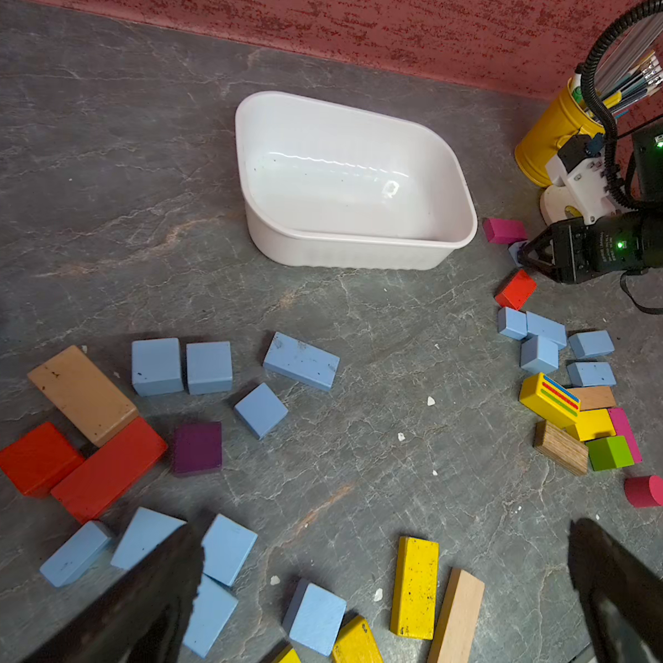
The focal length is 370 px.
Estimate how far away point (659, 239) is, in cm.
35.2
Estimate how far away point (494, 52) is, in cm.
63.5
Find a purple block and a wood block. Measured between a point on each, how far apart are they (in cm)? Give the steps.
Purple block: pixel (196, 440), depth ≈ 25.4 cm
Wood block: pixel (75, 385), depth ≈ 24.0 cm
Difference in the image plane ≈ 8.0 cm
Depth difference = 25.4 − 24.0 = 1.4 cm
Straight-line distance = √(difference in the image plane² + depth difference²) = √(8.0² + 1.4²) = 8.1 cm
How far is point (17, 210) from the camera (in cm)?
29.6
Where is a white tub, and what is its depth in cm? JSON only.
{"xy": [354, 187], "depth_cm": 44.3}
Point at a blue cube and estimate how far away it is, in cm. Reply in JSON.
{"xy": [156, 355], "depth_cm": 26.6}
